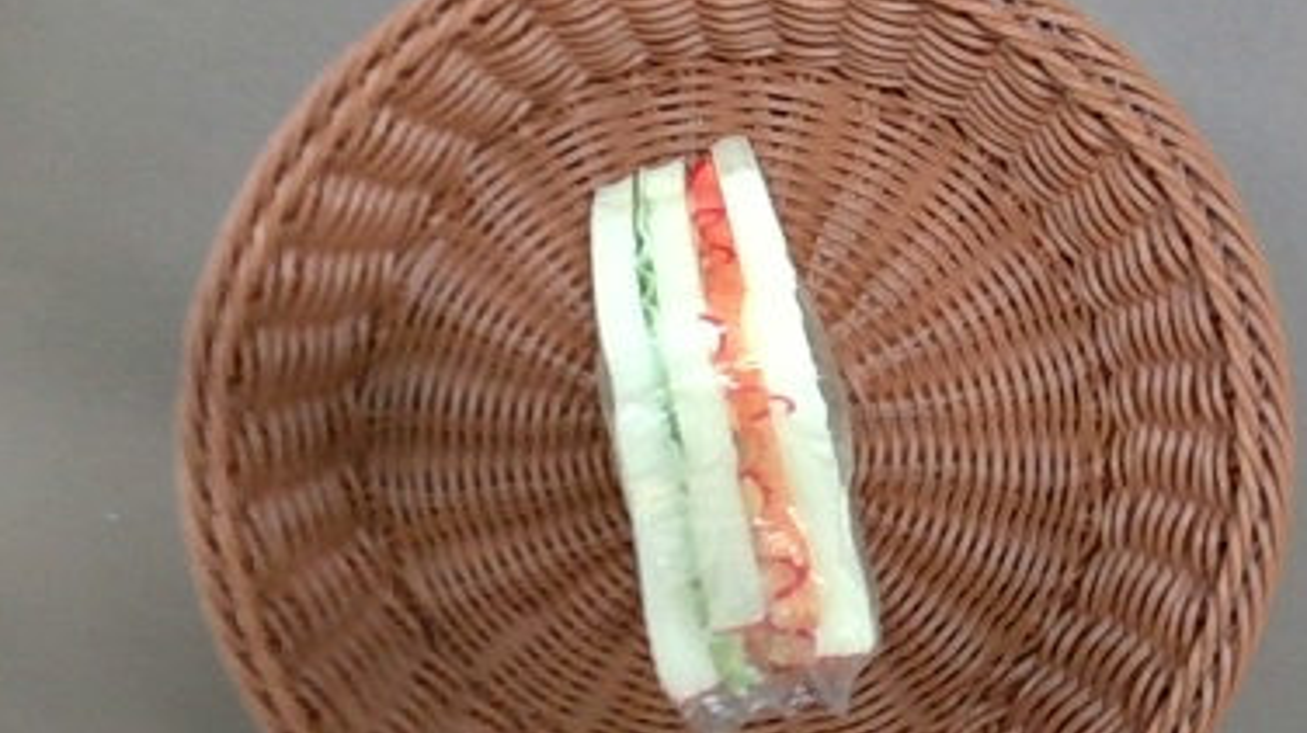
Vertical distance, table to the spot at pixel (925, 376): 2 cm
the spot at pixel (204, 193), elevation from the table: 0 cm
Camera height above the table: 40 cm
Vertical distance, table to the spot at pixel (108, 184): 0 cm
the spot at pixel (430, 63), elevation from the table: 5 cm
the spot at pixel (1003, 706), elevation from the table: 2 cm
